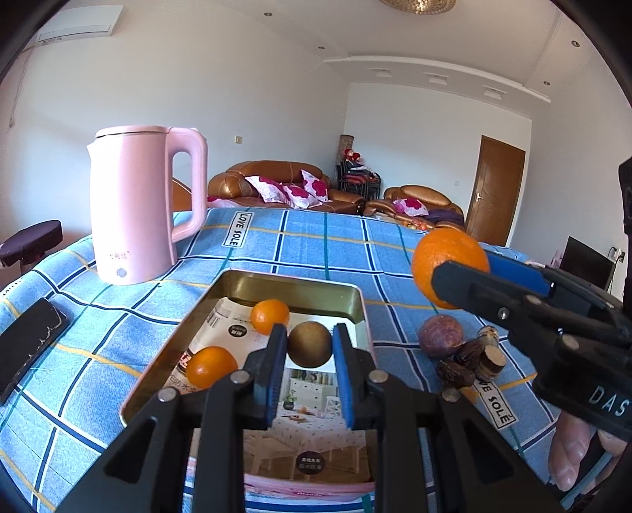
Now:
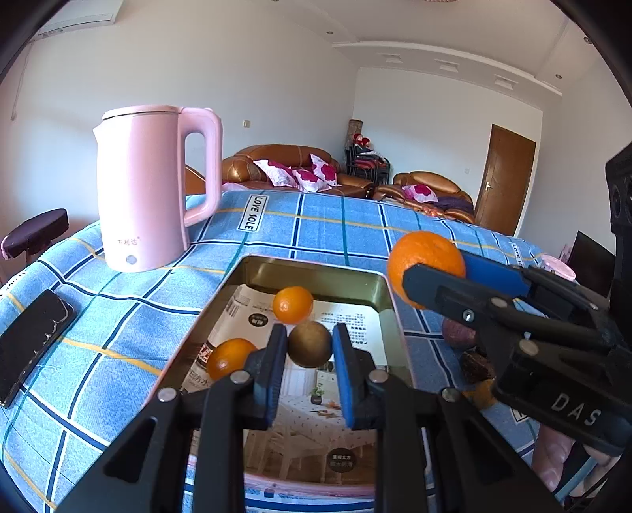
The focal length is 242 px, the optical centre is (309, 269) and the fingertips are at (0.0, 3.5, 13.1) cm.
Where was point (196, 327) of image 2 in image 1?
[175, 335]
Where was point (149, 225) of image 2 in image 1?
[138, 240]
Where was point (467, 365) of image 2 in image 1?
[442, 373]
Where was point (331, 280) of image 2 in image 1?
[309, 293]
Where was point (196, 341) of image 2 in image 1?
[177, 349]
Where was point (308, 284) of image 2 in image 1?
[286, 297]
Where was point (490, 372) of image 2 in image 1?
[468, 379]
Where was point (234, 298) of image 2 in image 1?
[216, 310]
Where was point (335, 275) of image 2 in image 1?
[314, 288]
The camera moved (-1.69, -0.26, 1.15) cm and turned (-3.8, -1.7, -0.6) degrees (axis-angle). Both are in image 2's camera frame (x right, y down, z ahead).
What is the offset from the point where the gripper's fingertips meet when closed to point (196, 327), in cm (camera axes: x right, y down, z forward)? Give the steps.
Same point in image 1: (175, 335)
Lens distortion: too large to triangulate
Depth by eye ≈ 14.9 cm
Right of the camera ≈ -7.7 cm
Down from the camera ≈ 3.9 cm
From the fingertips = (right, down, depth) - fingertips = (-7.7, 3.9, 14.9) - (0.0, 3.5, 13.1) = (-7.7, 0.4, 1.8) cm
Would the fingertips close on that exact spot? no
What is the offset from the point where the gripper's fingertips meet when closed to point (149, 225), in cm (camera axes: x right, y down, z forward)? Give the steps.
Same point in image 1: (138, 240)
Lens distortion: too large to triangulate
Depth by eye ≈ 25.3 cm
Right of the camera ≈ -20.1 cm
Down from the camera ≈ -5.6 cm
From the fingertips = (right, down, depth) - fingertips = (-20.1, -5.6, 25.3) - (0.0, 3.5, 13.1) = (-20.1, -9.1, 12.2) cm
Would the fingertips close on that exact spot? no
